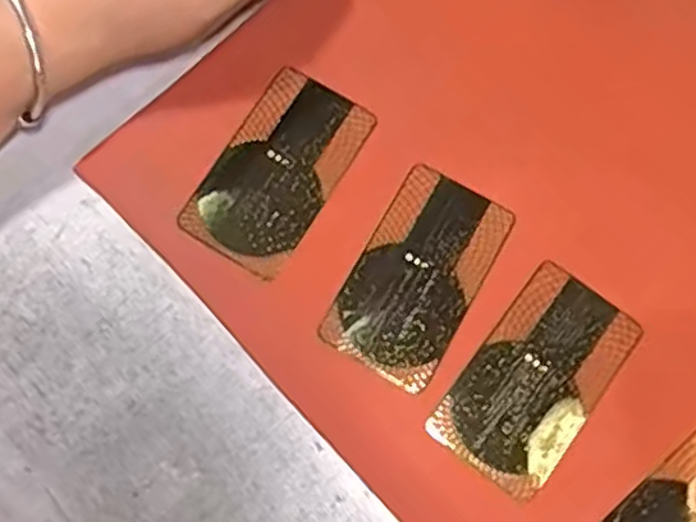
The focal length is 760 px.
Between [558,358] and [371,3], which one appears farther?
[371,3]

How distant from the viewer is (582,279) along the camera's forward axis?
0.31 m

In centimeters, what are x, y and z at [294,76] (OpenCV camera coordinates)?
(-2.3, -8.0, 32.8)

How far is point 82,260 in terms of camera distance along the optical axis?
1.038 ft

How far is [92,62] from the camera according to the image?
0.993ft

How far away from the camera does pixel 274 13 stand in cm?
33.9

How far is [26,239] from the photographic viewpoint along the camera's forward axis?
0.32 meters

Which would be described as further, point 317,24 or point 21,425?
point 317,24

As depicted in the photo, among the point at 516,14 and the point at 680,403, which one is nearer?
the point at 680,403

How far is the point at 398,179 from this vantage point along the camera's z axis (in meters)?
0.32

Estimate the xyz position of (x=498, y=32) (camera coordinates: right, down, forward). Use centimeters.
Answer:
(6.8, -10.4, 34.9)

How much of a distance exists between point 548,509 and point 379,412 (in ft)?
0.24

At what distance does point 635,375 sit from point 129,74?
0.813ft

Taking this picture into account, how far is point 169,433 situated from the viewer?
0.30 m

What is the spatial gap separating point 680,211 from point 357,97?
150 millimetres

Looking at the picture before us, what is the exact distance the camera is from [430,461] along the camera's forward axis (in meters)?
0.30

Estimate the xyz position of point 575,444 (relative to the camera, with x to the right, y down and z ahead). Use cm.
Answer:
(8.8, 7.1, 29.6)

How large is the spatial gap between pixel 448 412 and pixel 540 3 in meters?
0.20

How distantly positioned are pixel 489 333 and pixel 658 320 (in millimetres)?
70

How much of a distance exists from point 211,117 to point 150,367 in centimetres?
10.8

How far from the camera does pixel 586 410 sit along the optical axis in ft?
0.98
